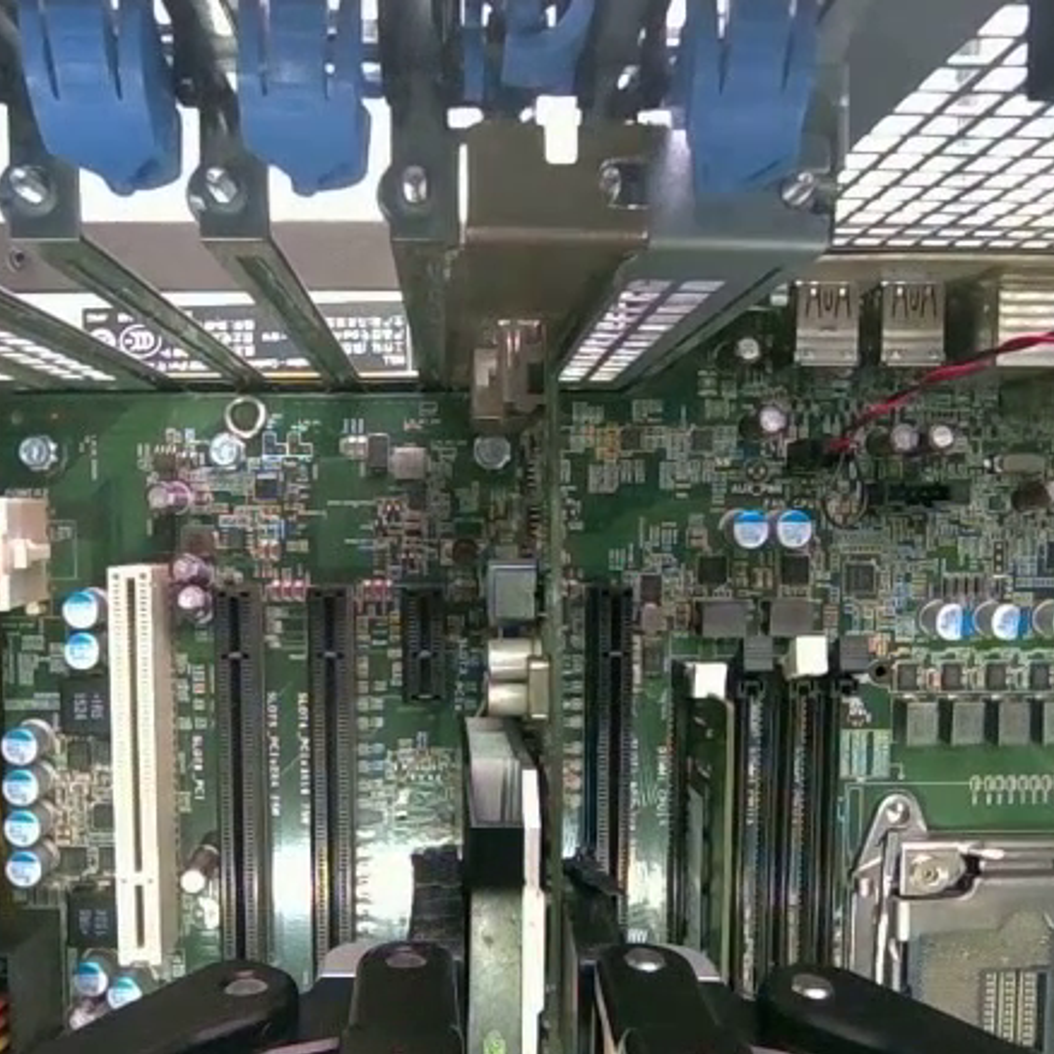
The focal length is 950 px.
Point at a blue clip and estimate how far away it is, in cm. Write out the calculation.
Location: (299, 87)
Edges: (239, 99), (361, 95)
Apparent span = √((361 - 239)² + (99 - 95)²) = 122 px
Actual span ≈ 1.1 cm
Distance = focal length · actual span / apparent span = 950 · 1.1 / 122 = 8.6 cm
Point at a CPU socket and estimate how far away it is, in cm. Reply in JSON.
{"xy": [1021, 942], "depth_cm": 21.5}
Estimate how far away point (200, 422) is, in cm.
20.8
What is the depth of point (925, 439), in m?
0.20
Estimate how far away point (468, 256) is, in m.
0.11
